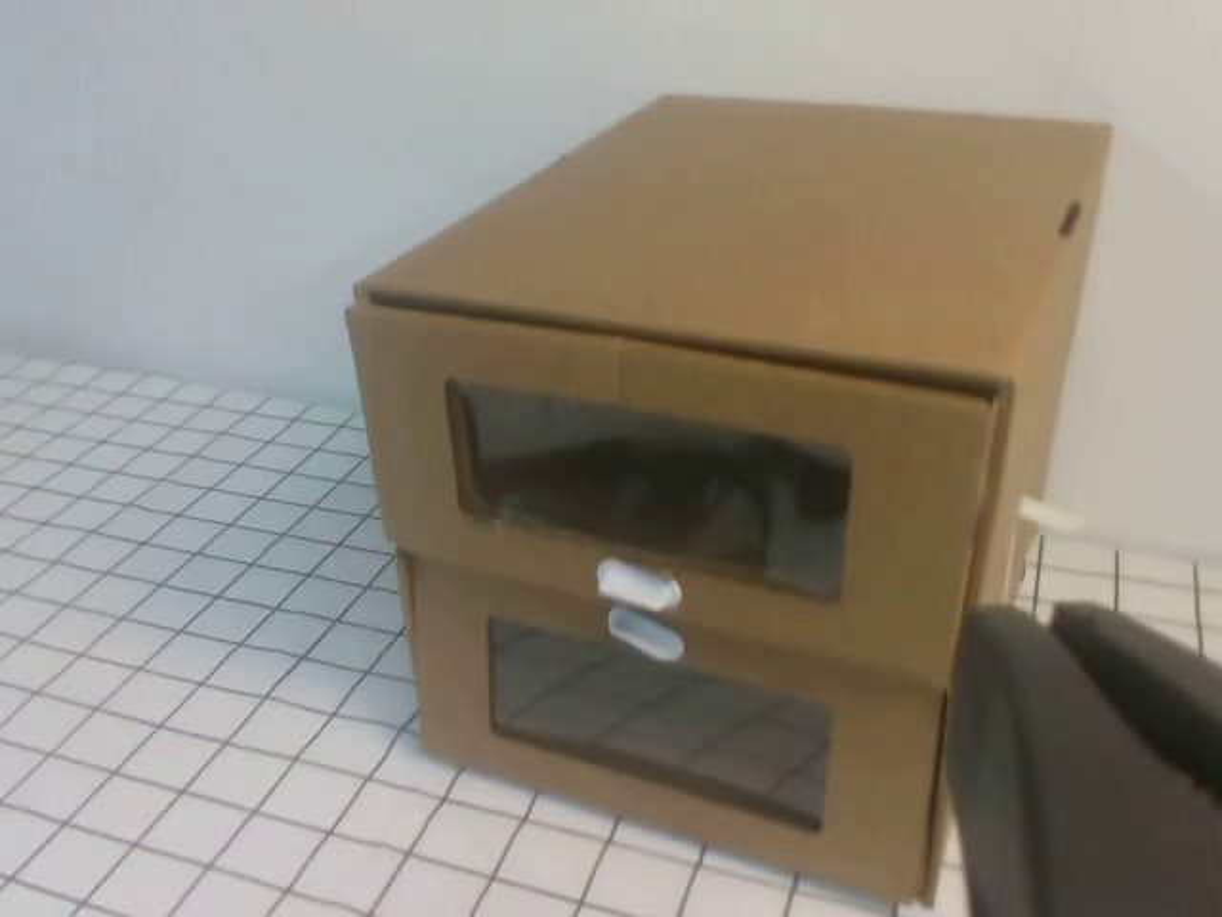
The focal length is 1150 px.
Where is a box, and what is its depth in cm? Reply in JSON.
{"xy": [739, 362], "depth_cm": 44.4}
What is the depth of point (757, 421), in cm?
45.0
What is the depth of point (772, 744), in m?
0.545
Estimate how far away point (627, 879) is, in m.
0.573
